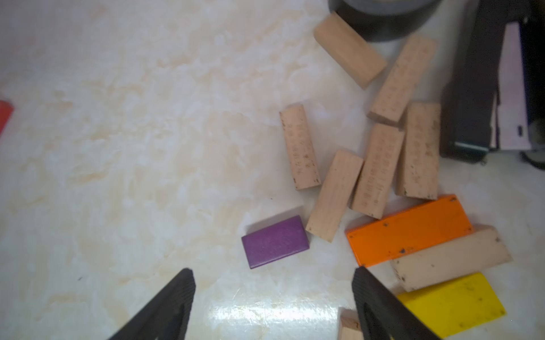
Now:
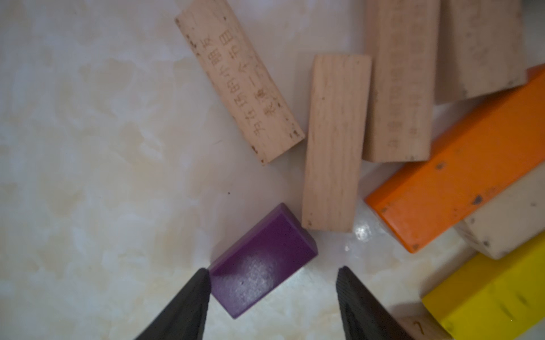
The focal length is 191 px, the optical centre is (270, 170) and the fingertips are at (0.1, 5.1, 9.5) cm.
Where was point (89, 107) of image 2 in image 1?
[219, 129]
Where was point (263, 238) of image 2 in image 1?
[281, 228]
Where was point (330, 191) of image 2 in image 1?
[325, 216]
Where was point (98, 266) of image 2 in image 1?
[184, 211]
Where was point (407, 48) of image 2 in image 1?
[381, 161]
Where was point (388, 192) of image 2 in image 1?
[356, 228]
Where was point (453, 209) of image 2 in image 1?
[388, 251]
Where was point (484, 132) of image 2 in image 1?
[411, 216]
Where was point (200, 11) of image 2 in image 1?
[292, 113]
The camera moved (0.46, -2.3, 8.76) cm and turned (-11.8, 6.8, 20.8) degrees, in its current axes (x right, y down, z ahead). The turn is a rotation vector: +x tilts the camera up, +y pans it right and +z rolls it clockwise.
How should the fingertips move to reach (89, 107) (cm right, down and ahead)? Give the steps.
In image 1: (219, 129)
Lens distortion: small
Without the rotation = (219, 129) rotated by (11.8, -6.8, -20.8) degrees = (170, 111)
Shift in x = 170 − 89 = 81 px
Pixels from centre = 170 − 270 = -100 px
Depth = (focal length × move right − pixels from centre × move ahead) ÷ shift = (191 × 0.46 − (-100) × 8.76) ÷ 81 = (87.86 − (-876)) ÷ 81 = 963.86 ÷ 81 = 11.9 cm
Right of the camera ≈ -11.3 cm
Down from the camera ≈ -3.7 cm
Offset = (right, down, depth) − fingertips = (-11.3, -3.7, 11.9) − (0.1, 5.1, 9.5) = (-11.4, -8.8, 2.4) cm
Between the fingers? no
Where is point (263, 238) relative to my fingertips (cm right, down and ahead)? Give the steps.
In image 1: (281, 228)
Lens distortion: small
Without the rotation = (281, 228) rotated by (11.8, -6.8, -20.8) degrees = (271, 184)
Shift in y = 184 − 238 = -54 px
Pixels from centre = 184 − 170 = 14 px
Depth = (focal length × move down − pixels from centre × move ahead) ÷ shift = (191 × (-2.3) − 14 × 8.76) ÷ (-54) = (-439.3 − 122.64) ÷ (-54) = -561.94 ÷ (-54) = 10.4 cm
Right of the camera ≈ -0.3 cm
Down from the camera ≈ 3.5 cm
Offset = (right, down, depth) − fingertips = (-0.3, 3.5, 10.4) − (0.1, 5.1, 9.5) = (-0.4, -1.6, 0.9) cm
Between the fingers? maybe
